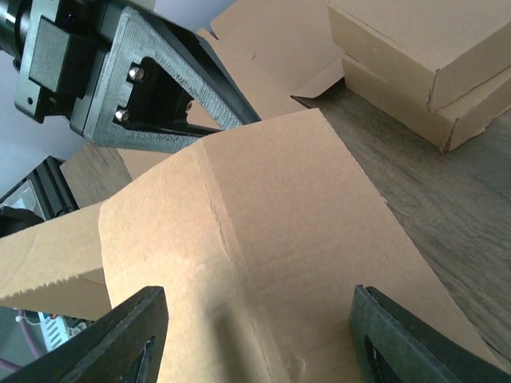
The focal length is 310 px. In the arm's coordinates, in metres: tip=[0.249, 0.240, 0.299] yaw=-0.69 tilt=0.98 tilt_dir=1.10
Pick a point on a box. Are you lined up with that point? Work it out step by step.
Box: pixel (435, 49)
Spot straight below the gripper: (266, 307)
Offset right in the image ~ 0.136 m
Offset up in the image ~ 0.261 m
Image right, in the arm's axes = (cos(yaw), sin(yaw)) = (cos(-0.69), sin(-0.69)) = (0.771, -0.637)
Image up, in the arm's axes = (-sin(yaw), cos(yaw)) = (0.637, 0.771)
Move = offset right * image right + offset up * image up = 0.136 * (0.771, -0.637) + 0.261 * (0.637, 0.771) = (0.271, 0.115) m
New position = tip + move = (0.249, 0.240) + (0.271, 0.115) = (0.520, 0.355) m
Distance to move = sqrt(0.271**2 + 0.115**2) = 0.294 m
Lined up (within 0.02 m)? 0.294 >= 0.02, so no
